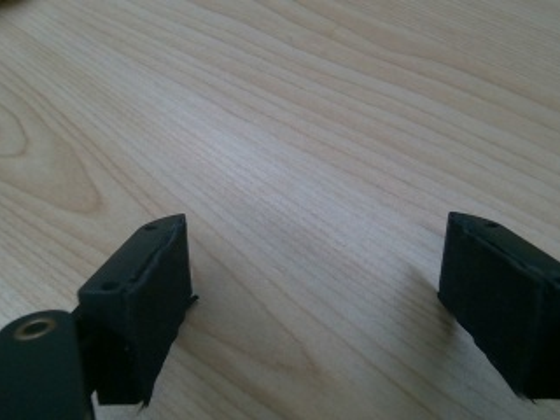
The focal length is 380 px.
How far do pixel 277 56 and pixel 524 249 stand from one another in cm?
12.0

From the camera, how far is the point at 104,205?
0.118 metres

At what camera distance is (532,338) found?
0.062 m

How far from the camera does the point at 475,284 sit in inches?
3.00

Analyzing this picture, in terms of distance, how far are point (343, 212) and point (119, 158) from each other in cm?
7.6

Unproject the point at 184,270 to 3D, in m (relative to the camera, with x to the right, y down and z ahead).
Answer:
(-0.021, 0.013, 0.084)

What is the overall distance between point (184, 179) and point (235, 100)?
3.8 cm

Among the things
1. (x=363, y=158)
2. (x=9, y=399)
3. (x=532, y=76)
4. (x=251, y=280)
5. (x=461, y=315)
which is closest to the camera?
(x=9, y=399)

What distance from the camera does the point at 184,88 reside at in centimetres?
14.4

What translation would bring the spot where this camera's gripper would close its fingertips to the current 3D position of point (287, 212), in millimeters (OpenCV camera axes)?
(-8, -6, 6)

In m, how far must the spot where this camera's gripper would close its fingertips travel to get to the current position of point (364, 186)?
0.025

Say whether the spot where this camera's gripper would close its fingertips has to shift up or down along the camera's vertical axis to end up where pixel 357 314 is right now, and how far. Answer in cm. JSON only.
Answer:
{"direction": "down", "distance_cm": 2.2}

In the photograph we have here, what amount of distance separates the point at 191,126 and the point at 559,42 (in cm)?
16.2

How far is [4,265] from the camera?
0.353 feet

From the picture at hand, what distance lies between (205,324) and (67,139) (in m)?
0.082

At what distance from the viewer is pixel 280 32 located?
163 mm

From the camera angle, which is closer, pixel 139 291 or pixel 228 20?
pixel 139 291

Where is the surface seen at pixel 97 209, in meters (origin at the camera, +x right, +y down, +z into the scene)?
(-0.056, 0.000, 0.117)

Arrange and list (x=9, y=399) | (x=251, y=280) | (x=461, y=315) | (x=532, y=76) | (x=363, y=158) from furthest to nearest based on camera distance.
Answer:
(x=532, y=76) > (x=363, y=158) > (x=251, y=280) > (x=461, y=315) > (x=9, y=399)

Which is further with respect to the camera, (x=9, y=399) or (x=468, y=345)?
(x=468, y=345)

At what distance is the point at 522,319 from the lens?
6.4 centimetres

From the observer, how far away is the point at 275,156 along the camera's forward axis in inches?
5.07

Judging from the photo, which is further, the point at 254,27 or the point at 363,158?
the point at 254,27

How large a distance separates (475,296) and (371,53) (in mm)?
115

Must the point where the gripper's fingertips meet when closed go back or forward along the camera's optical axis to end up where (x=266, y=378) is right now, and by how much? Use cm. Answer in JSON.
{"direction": "back", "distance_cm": 1.8}

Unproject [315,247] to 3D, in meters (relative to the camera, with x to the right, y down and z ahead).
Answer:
(0.011, 0.011, 0.112)

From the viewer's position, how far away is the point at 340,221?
0.383 feet
